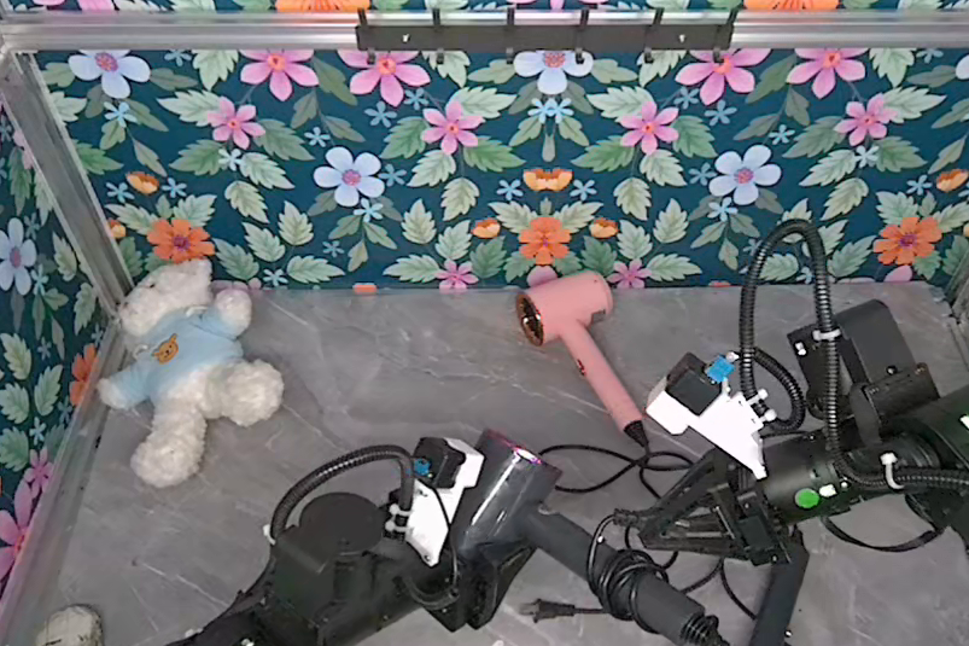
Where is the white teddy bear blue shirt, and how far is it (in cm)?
(182, 332), 106.7 cm
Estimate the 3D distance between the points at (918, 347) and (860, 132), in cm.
33.9
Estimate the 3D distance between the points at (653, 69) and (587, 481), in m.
0.482
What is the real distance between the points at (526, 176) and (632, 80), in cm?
18.3
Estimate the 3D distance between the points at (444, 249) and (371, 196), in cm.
12.5
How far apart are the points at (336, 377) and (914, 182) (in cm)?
78.0
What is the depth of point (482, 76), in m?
1.014
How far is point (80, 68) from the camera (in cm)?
98.1
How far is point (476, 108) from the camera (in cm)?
105.0
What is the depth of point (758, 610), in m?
0.925
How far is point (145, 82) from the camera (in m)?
1.013
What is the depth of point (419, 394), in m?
1.125
